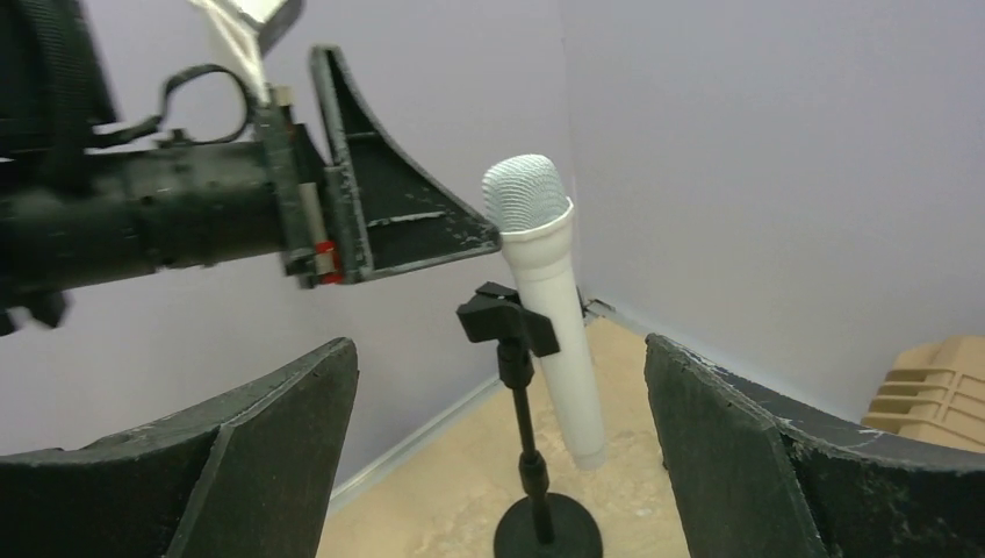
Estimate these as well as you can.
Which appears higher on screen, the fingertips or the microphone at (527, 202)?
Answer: the microphone at (527, 202)
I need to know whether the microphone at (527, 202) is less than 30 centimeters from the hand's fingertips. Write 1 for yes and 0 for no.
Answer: 1
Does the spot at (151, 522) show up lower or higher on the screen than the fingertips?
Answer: lower
